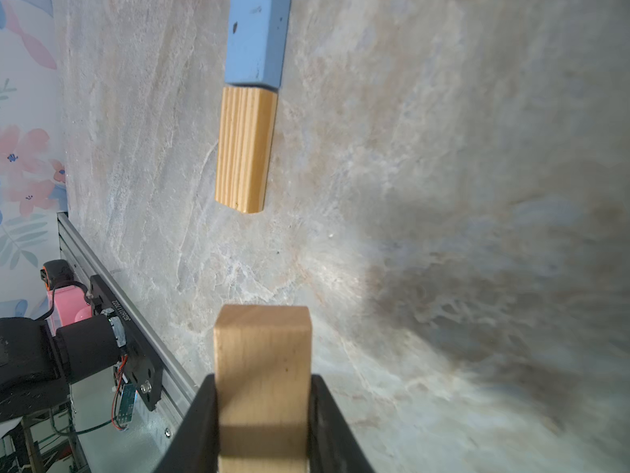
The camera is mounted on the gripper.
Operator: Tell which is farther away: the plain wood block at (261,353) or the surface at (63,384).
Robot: surface at (63,384)
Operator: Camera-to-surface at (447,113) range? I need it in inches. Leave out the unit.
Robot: 4.2
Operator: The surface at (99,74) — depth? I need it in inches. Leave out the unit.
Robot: 10.3
